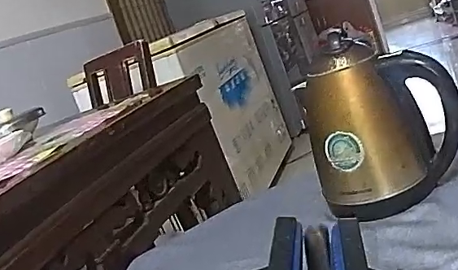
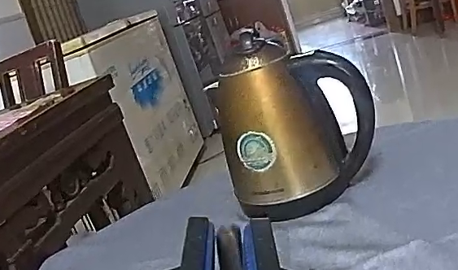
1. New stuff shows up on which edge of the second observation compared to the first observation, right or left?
right
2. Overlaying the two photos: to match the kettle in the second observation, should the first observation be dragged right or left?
left
